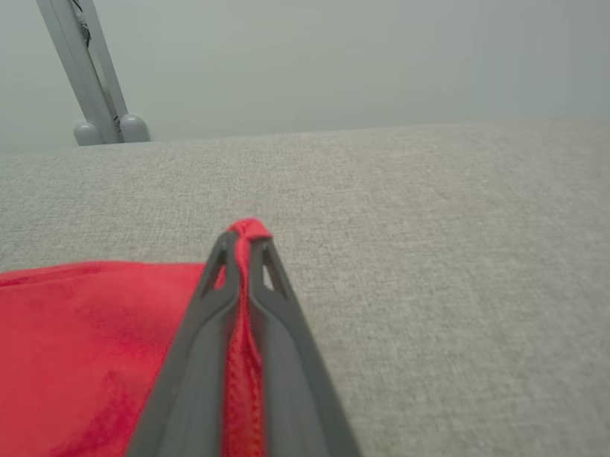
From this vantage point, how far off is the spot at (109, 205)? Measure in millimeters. 193 mm.
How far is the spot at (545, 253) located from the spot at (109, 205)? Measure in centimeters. 21.7 cm.
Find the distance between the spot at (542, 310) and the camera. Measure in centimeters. 15.4 cm.
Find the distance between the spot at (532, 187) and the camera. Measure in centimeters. 21.7 cm.
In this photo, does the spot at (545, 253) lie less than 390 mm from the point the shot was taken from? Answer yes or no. Yes.
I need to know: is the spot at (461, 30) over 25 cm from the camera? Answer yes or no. Yes.
